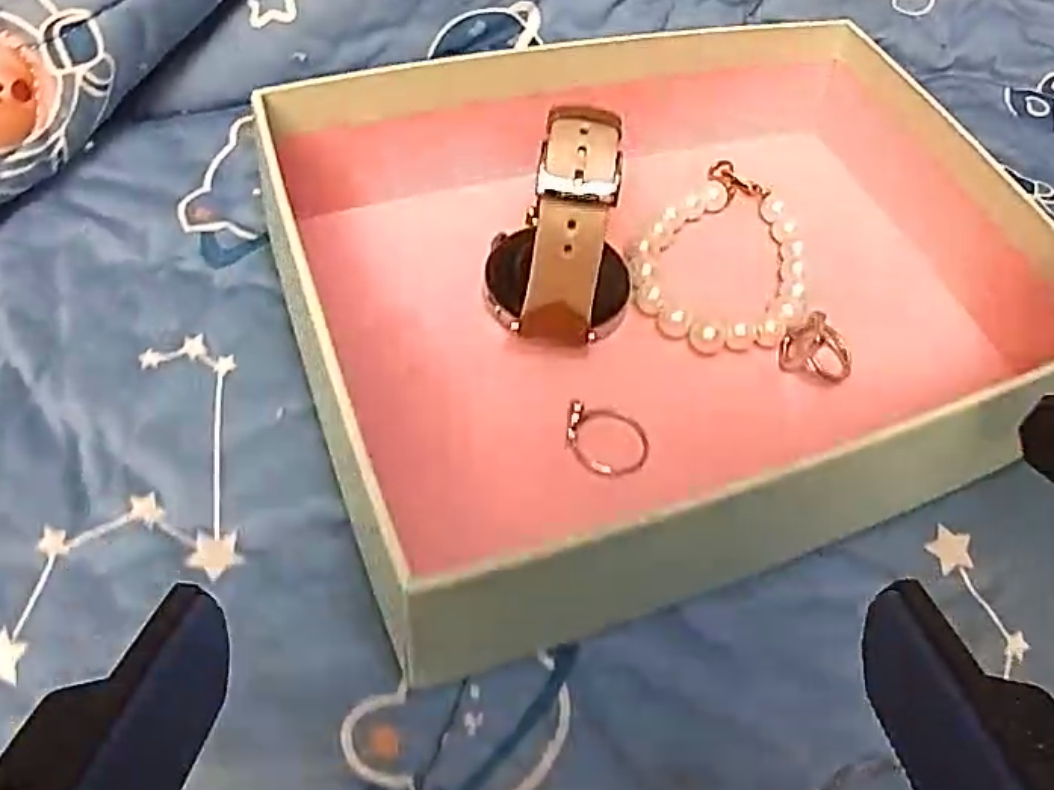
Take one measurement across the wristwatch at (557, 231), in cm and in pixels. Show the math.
Actual size ~ 5.9 cm
Opposite edges: (557, 106), (557, 342)
Size in pixels = 342 - 106 = 236 px
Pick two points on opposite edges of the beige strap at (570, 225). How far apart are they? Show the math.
Actual size ~ 5.9 cm
Opposite edges: (556, 342), (586, 107)
Size in pixels = sqrt((586 - 556)**2 + (342 - 107)**2) = 237 px
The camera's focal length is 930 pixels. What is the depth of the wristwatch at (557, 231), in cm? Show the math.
Distance from the camera = focal length * actual size / size in pixels = 930 * 5.9 / 236 = 23.2 cm
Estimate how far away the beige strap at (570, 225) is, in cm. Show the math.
Distance from the camera = focal length * actual size / size in pixels = 930 * 5.9 / 237 = 23.2 cm
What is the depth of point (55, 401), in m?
0.21
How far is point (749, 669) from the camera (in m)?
0.19
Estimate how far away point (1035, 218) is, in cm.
23.2
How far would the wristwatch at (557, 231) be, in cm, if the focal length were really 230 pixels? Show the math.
Distance from the camera = focal length * actual size / size in pixels = 230 * 5.9 / 236 = 5.8 cm
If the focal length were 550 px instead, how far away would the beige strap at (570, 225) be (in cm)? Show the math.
Distance from the camera = focal length * actual size / size in pixels = 550 * 5.9 / 237 = 13.7 cm
